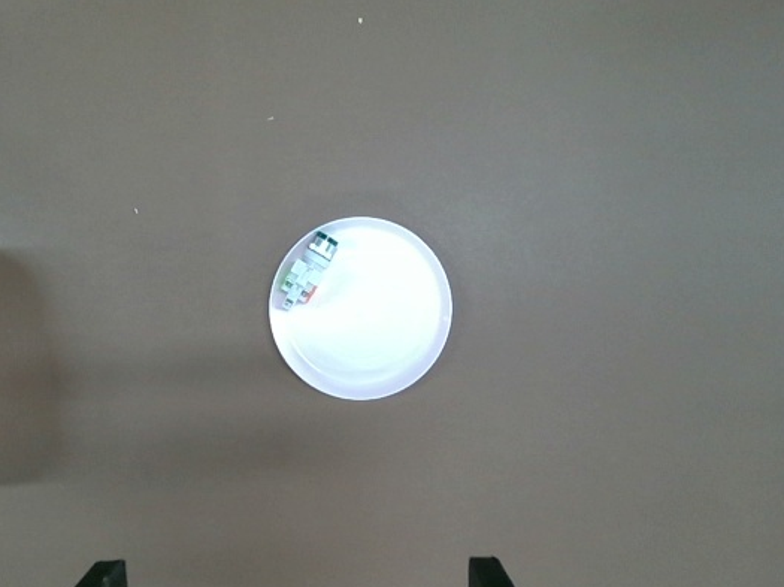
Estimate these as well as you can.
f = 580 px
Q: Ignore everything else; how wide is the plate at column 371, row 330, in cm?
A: 18.4 cm
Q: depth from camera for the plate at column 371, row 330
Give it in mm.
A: 602 mm
